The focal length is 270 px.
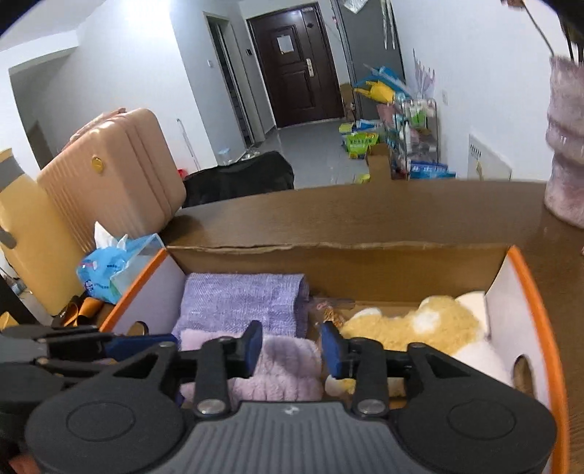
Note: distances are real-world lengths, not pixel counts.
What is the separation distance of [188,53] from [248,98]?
144.5cm

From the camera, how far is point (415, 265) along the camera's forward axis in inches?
7.53

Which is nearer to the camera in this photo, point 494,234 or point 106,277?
point 494,234

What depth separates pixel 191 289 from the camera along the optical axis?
25.5 centimetres

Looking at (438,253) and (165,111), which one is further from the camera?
(165,111)

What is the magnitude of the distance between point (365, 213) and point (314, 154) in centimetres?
268.8

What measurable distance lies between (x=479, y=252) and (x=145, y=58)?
2.962 m

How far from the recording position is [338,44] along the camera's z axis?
3028 millimetres

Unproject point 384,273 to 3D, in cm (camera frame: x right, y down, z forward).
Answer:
(7.1, 0.8, 20.4)

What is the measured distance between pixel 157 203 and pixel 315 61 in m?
4.201

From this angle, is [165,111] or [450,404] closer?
[450,404]

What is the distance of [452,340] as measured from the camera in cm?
13.0

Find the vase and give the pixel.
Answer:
(568, 146)

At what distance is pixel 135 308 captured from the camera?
0.219m

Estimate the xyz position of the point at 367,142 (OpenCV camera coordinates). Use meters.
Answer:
(0.669, -1.084, 2.208)

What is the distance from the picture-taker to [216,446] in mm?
42

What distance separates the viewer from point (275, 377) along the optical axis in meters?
0.157

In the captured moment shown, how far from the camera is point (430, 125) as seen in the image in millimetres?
1420
